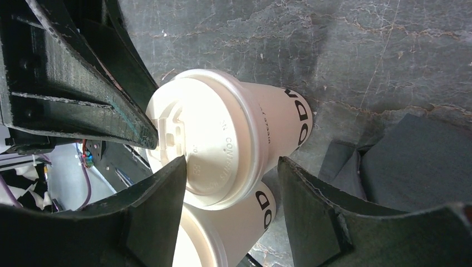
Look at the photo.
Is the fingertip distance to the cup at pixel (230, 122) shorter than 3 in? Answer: yes
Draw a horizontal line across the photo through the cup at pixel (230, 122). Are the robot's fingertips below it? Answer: yes
